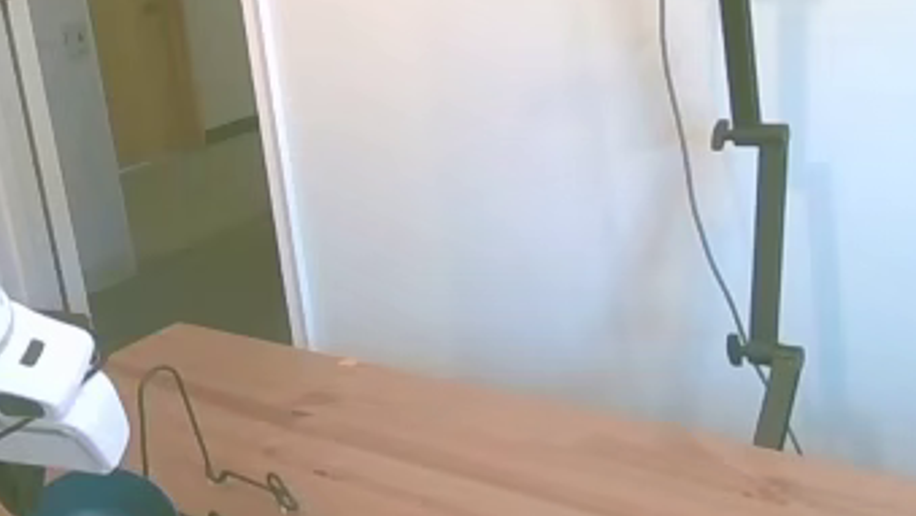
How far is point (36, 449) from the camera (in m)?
0.74
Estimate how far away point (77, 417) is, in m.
0.70
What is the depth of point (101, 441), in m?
0.71
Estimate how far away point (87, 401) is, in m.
0.71
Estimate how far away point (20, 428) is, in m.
0.73
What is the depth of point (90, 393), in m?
0.71
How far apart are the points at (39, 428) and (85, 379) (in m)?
0.05
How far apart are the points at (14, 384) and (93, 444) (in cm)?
7.1
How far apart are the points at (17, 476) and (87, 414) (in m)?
0.12
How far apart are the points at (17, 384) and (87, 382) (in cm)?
5.3
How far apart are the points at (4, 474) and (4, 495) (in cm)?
3.2
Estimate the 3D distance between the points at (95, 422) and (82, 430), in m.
0.01
